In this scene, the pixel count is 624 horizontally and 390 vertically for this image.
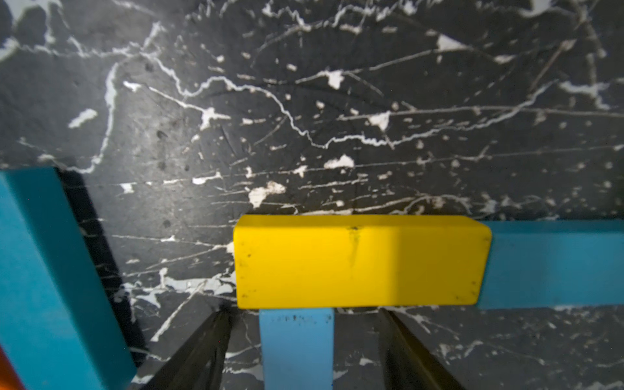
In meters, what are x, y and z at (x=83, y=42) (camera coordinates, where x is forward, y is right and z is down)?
(0.069, -0.070, -0.046)

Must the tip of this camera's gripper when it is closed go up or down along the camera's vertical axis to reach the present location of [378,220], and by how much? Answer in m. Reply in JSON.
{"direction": "up", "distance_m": 0.043}

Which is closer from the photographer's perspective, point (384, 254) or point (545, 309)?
point (384, 254)

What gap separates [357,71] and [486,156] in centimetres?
5.9

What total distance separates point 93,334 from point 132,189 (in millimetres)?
54

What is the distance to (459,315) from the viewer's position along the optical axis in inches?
4.00

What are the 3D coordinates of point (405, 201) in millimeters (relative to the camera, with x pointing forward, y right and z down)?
(87, 40, 2)

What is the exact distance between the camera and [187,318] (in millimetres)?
95

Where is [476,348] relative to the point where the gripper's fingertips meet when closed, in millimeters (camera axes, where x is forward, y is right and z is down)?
(11, 84, 18)

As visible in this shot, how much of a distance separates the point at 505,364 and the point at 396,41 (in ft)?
0.49

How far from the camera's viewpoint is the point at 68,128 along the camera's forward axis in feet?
0.24

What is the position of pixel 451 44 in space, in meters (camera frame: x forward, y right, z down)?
(0.074, 0.050, -0.049)

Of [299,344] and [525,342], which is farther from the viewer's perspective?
[525,342]

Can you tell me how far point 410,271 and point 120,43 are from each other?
12.0 centimetres

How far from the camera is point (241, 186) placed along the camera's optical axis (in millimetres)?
82

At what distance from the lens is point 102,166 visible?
78 mm

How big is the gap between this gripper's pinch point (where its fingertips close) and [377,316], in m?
0.03

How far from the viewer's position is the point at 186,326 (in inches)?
3.78

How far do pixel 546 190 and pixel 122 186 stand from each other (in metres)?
0.17

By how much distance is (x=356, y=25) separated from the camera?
0.235ft

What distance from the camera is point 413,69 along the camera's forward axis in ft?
0.25

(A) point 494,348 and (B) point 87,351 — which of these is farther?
(A) point 494,348

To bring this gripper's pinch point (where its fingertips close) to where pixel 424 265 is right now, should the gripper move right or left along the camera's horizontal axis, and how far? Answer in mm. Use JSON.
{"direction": "right", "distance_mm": 43}

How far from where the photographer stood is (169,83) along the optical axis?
0.239 ft

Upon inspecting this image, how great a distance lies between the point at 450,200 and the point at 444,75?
44mm
